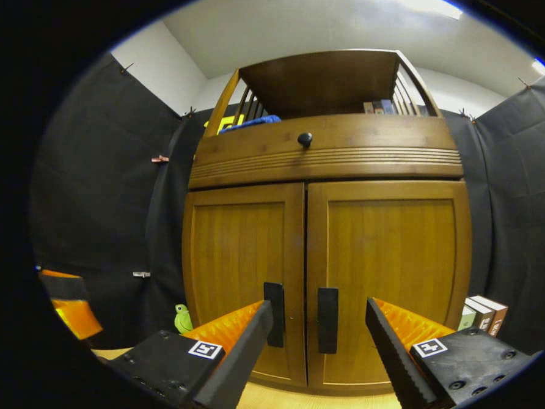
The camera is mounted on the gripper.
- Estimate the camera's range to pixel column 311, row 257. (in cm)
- It's about 29 cm away.
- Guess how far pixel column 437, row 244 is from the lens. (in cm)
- The depth is 21 cm.
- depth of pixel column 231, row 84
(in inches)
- Somewhere near 22 in.
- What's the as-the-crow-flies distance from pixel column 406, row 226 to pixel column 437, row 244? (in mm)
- Somewhere around 63 mm.
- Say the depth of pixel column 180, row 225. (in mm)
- Estimated at 908 mm.
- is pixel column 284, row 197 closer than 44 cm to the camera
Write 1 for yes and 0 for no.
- 1
